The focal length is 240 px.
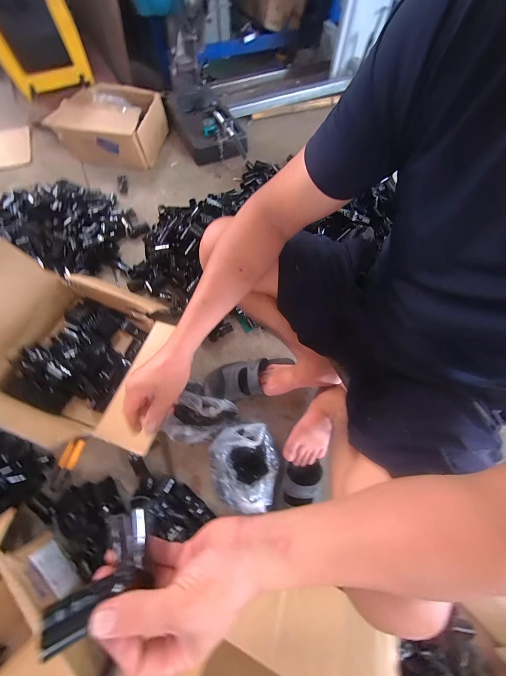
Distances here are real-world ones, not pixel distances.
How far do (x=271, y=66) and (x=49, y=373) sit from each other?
1.91 m

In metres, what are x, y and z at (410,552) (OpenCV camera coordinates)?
(0.143, 0.195, 0.218)

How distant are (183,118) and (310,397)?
4.213 feet

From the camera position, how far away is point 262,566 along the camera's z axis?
213mm

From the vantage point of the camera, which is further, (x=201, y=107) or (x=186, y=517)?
(x=201, y=107)

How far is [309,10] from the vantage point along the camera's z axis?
1391mm

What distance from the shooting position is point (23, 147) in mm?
1068

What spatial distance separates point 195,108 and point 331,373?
1.28 meters

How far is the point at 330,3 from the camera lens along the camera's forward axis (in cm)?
143.9

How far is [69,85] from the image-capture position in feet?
3.75

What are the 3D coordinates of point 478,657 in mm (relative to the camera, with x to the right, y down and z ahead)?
(503, 711, 536)

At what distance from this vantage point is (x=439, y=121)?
18.5 cm

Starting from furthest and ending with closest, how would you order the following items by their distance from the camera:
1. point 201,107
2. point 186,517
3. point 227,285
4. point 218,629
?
1. point 201,107
2. point 186,517
3. point 227,285
4. point 218,629

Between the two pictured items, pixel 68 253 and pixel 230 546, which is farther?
pixel 68 253

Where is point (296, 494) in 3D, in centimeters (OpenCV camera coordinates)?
(10.3, 37.2, 57.0)

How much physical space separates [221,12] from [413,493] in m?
2.00

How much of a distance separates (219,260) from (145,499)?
583 mm

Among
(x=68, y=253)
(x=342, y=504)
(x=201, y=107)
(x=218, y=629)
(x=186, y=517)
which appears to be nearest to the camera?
(x=218, y=629)

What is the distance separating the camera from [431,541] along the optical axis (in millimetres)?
219

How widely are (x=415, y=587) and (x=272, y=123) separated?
62.88 inches

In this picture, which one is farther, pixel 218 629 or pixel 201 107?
pixel 201 107

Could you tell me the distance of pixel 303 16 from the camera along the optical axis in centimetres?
138.5

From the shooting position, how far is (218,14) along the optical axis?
1.17 m
